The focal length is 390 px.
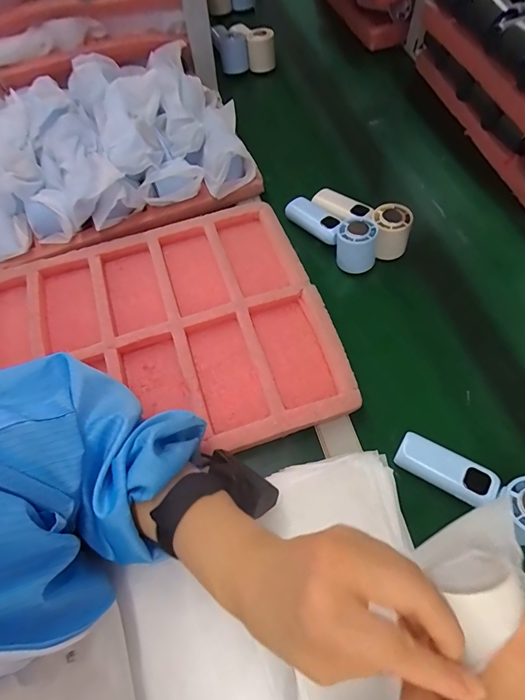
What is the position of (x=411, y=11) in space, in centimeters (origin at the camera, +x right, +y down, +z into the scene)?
(31.0, -70.1, 81.4)

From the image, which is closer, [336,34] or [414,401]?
[414,401]

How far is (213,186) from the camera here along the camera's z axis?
22.40 inches

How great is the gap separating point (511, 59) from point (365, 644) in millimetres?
755

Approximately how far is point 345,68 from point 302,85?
13.6 centimetres

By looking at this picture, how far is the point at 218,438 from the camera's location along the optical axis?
1.353 feet

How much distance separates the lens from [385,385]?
50.4 centimetres

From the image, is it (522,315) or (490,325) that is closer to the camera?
(490,325)

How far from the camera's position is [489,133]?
0.653 metres

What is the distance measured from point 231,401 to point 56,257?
317 mm

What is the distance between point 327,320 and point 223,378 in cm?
14.7

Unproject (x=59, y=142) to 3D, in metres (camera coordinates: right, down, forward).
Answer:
(-0.291, -0.298, 0.564)

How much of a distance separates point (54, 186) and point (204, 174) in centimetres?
20.5

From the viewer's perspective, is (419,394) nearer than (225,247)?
Yes

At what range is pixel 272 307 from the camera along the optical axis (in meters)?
0.498

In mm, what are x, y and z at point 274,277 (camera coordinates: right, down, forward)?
(16, -95, 506)

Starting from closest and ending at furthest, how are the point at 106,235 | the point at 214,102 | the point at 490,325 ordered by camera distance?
the point at 490,325 → the point at 106,235 → the point at 214,102

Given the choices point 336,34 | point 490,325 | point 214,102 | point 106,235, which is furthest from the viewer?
point 336,34

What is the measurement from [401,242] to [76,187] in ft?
1.494

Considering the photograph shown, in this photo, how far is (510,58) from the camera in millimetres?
573

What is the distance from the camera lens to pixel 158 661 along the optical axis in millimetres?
321

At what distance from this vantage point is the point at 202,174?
22.38 inches

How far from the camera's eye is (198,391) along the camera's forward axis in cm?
43.5
